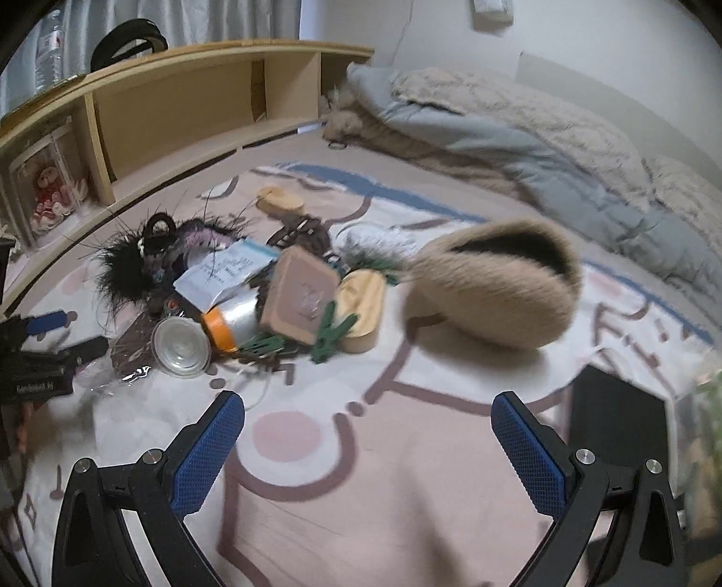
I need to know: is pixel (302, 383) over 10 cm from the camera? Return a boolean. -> true
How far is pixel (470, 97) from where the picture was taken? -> 53.2 cm
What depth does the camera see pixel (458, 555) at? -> 11.7 cm
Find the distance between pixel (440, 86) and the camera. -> 55.1 cm
